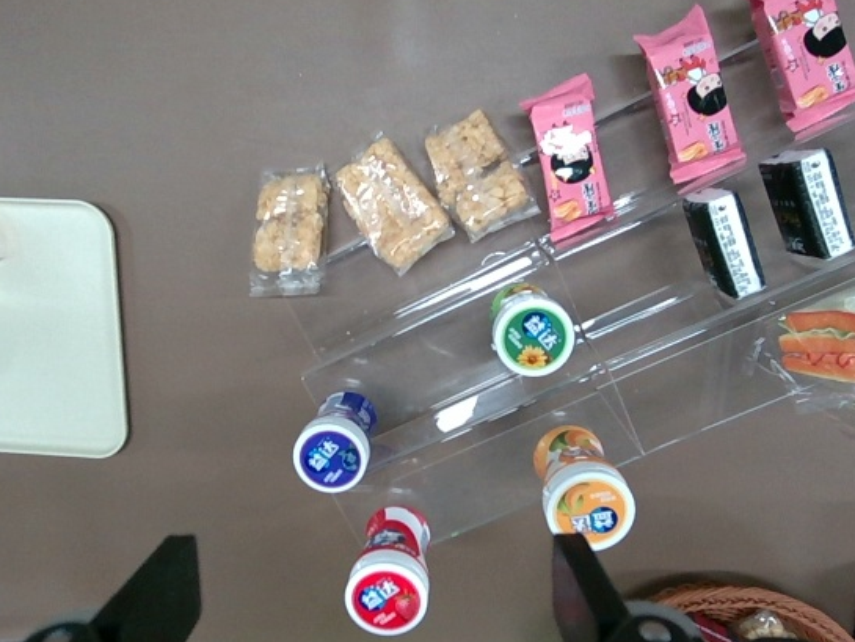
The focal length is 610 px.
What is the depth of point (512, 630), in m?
0.65
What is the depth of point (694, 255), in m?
0.56
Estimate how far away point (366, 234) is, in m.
0.54
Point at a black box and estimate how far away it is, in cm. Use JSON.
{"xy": [800, 178], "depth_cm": 40.9}
